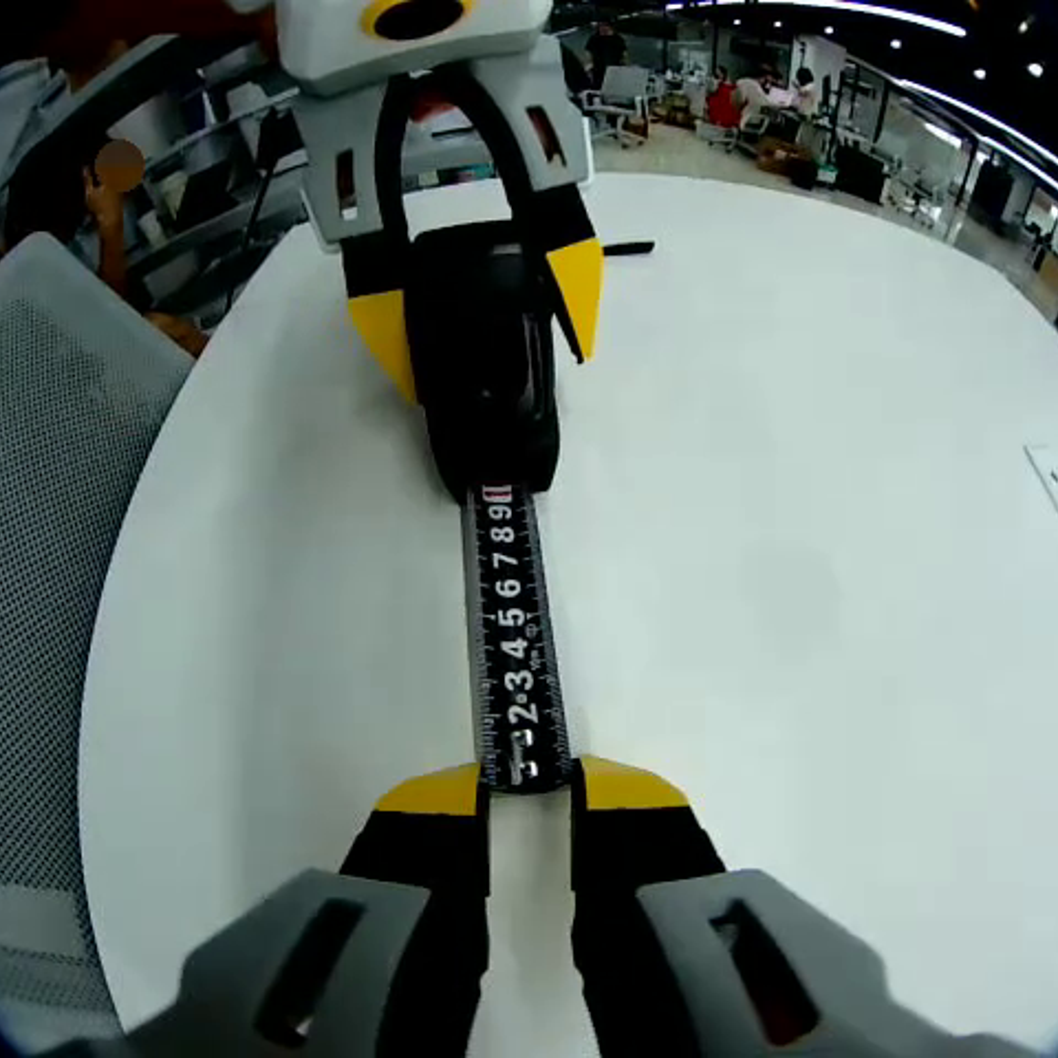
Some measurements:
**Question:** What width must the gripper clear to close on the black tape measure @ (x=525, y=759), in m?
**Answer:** My estimate is 0.023 metres.

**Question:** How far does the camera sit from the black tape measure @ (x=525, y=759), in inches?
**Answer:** Roughly 4.4 inches.

